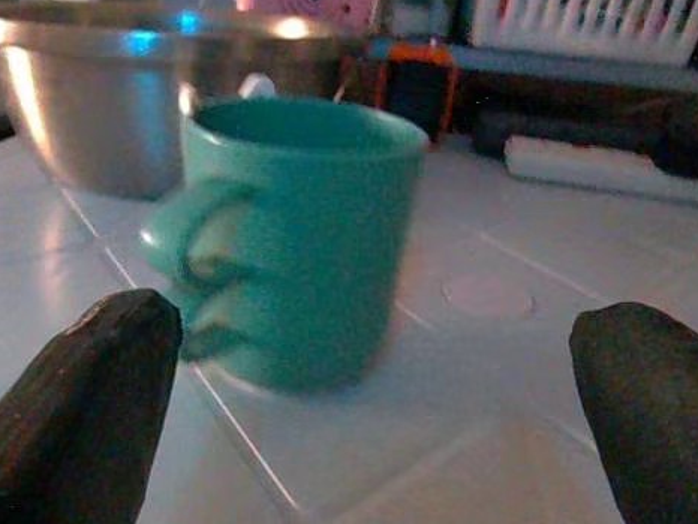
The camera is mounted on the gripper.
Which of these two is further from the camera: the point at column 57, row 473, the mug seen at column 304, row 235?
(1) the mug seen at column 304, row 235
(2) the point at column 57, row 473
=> 1
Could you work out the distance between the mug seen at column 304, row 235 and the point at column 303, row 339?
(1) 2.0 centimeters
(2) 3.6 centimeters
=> 2
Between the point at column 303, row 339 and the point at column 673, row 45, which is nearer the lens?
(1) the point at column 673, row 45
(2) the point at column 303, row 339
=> 2
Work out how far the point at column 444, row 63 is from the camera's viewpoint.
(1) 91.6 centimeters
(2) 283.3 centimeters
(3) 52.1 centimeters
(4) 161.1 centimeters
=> 3
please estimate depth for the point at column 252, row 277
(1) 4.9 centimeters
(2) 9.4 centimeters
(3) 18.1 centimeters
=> 3
